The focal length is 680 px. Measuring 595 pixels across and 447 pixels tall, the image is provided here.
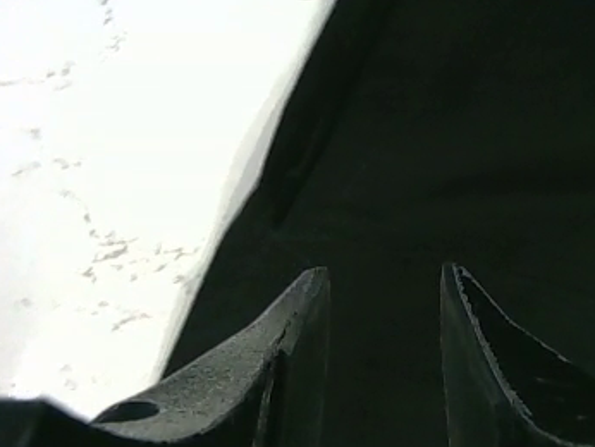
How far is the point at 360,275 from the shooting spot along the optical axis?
0.26 meters

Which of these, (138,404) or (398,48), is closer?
(138,404)

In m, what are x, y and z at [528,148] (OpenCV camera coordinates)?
(0.079, -0.026, 0.222)

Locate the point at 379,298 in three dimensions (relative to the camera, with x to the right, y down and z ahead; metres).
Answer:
(0.033, 0.029, 0.265)

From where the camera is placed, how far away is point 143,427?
0.231ft

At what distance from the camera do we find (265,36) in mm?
210

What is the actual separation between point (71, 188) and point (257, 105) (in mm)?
74

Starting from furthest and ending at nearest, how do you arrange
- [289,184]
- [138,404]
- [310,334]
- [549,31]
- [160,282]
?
[160,282]
[289,184]
[549,31]
[310,334]
[138,404]

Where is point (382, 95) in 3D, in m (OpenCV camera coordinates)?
(0.028, -0.041, 0.215)

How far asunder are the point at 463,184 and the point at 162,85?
0.348 feet

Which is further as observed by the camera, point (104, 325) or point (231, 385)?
point (104, 325)

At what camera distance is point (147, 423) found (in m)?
0.07

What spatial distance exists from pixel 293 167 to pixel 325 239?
32mm

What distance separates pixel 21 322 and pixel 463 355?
22.5 centimetres

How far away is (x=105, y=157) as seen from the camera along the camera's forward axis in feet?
0.78

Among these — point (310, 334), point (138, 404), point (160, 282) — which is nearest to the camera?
point (138, 404)

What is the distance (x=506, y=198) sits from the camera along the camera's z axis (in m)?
0.23

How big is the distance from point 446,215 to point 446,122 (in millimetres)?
38

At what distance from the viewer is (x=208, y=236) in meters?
0.26

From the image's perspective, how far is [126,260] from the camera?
264 millimetres

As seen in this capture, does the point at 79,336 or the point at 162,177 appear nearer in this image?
the point at 162,177

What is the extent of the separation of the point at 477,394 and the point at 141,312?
0.21 metres

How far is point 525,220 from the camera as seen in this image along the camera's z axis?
0.785 feet
